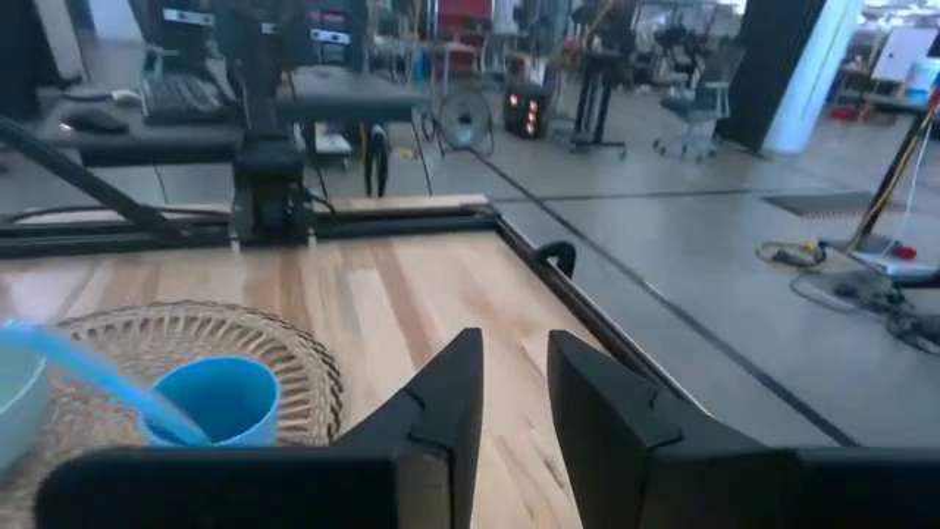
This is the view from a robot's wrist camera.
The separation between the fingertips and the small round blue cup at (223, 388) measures 29.3 cm.
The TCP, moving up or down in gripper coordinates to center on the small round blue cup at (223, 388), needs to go 13.9 cm down.
